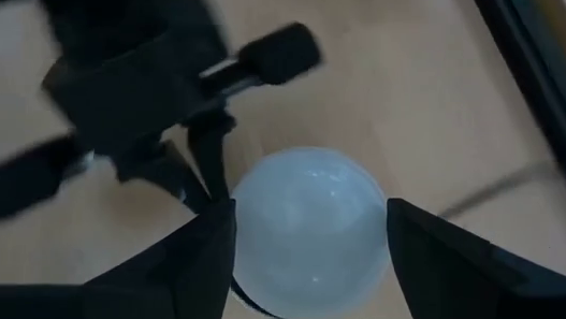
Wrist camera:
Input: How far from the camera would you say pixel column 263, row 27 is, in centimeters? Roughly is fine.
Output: Roughly 28 centimeters.
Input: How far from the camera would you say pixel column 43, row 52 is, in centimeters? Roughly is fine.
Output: Roughly 28 centimeters.
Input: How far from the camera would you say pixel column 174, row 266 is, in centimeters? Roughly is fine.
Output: Roughly 6 centimeters.
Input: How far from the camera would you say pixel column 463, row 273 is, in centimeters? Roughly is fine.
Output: Roughly 7 centimeters.
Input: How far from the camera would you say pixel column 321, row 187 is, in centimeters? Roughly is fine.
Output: Roughly 12 centimeters.
